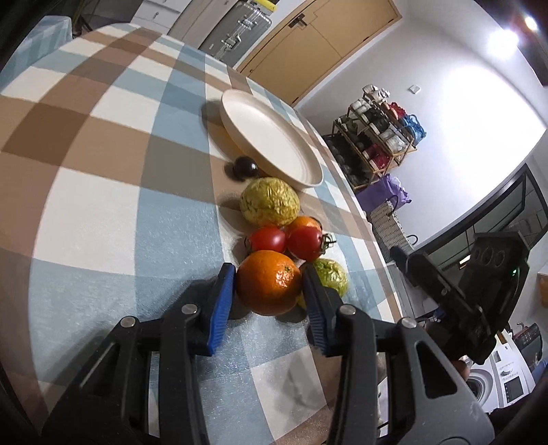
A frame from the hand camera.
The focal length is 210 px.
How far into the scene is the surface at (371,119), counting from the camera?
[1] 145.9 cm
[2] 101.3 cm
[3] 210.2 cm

1

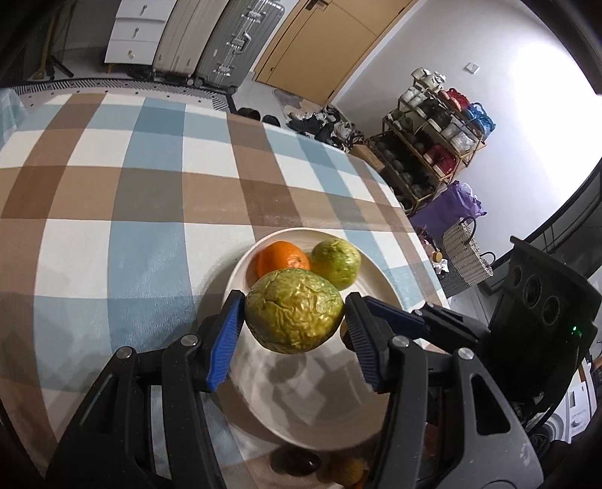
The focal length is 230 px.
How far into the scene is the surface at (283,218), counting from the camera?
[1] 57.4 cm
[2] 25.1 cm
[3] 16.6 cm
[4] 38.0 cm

2

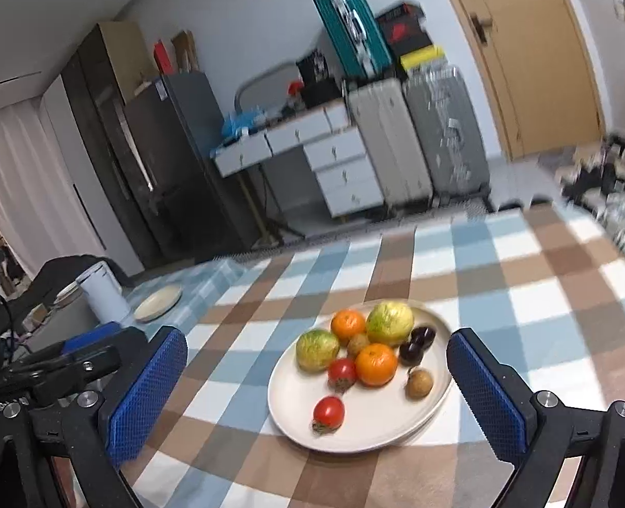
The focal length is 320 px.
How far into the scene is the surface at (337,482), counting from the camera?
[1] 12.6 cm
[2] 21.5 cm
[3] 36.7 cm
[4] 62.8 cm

2

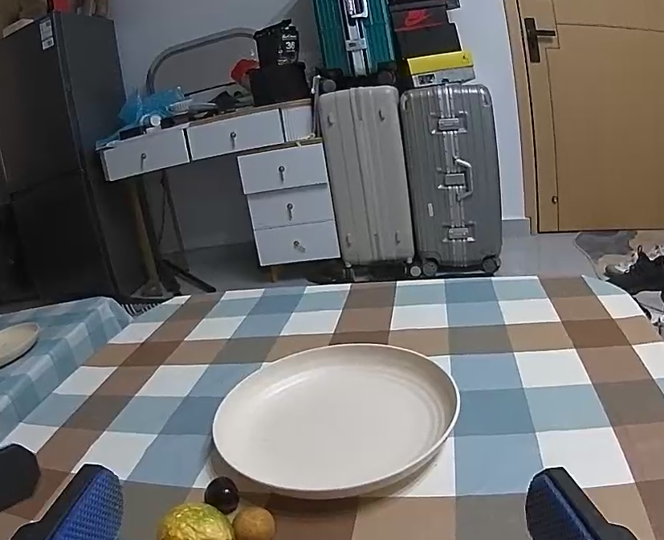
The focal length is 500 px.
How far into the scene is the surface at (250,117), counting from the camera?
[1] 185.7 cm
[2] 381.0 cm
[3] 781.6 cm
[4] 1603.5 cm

1

